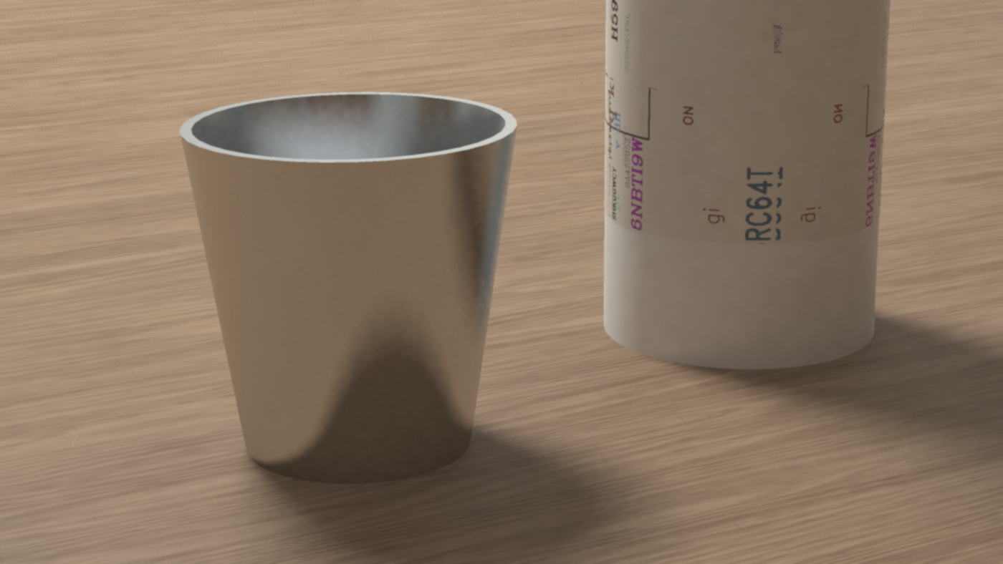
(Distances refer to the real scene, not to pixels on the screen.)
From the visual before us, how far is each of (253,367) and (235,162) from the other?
59 mm

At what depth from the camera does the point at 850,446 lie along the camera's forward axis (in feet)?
1.817

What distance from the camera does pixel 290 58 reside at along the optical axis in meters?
1.144

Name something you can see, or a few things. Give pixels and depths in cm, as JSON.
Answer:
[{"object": "cup", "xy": [352, 273], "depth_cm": 50.4}]

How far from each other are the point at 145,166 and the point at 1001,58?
19.96 inches

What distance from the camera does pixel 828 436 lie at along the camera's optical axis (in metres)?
0.561

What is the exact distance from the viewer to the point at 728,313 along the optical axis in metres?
0.613

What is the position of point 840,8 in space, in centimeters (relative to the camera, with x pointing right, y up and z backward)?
(10.0, 8.1, -59.2)

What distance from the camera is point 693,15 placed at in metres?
0.591

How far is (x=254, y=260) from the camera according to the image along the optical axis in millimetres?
510

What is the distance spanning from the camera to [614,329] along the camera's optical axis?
2.113 ft

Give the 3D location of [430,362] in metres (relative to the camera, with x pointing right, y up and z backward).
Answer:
(-0.019, -0.021, -0.523)

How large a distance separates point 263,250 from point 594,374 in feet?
0.469

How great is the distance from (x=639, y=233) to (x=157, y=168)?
1.070ft

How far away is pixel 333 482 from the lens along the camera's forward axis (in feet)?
1.739

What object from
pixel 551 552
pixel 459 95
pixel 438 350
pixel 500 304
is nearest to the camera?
pixel 551 552

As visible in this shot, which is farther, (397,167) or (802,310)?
(802,310)

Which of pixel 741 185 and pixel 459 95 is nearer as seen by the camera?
pixel 741 185
